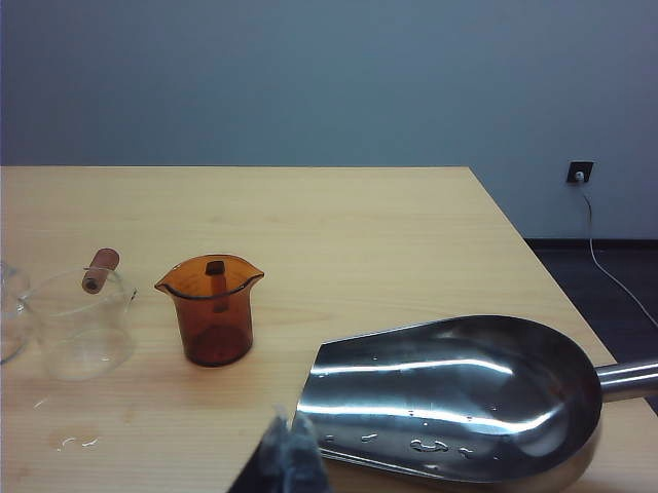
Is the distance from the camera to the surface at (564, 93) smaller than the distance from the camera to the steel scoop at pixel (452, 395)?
no
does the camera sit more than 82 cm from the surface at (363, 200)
no
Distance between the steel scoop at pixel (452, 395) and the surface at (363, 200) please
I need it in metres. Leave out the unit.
0.355
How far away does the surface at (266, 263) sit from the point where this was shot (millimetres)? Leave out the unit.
459
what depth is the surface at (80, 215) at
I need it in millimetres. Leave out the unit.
554
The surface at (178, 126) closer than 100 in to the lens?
yes
